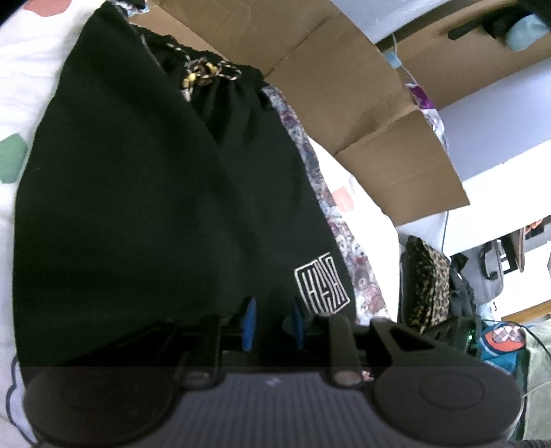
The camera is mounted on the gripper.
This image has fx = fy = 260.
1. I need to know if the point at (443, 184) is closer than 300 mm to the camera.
Nope
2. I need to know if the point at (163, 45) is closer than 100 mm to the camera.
Nope
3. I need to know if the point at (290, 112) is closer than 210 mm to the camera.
Nope
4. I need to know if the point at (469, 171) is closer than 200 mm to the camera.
Nope
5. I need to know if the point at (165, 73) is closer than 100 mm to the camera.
Nope
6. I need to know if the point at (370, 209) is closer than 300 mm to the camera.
Nope
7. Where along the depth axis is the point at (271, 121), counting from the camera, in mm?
340
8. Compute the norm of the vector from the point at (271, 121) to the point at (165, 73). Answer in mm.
167
